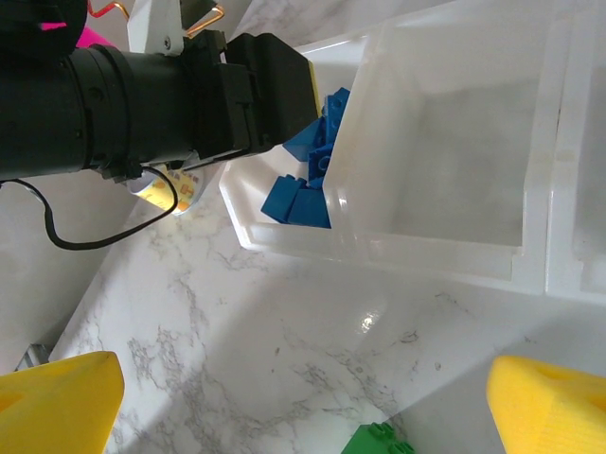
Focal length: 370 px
- In this photo, which edge of the blue lego at (276, 207) faces toward the green lego at (373, 439): right or left?
- Right
- Which side of the blue lego at (276, 207) is the inner side, facing the green lego at (373, 439), in the image, left or right?
- Right
- Would a depth camera at this viewpoint give the blue lego at (276, 207) a greater depth reading than the green lego at (373, 439)?
- Yes
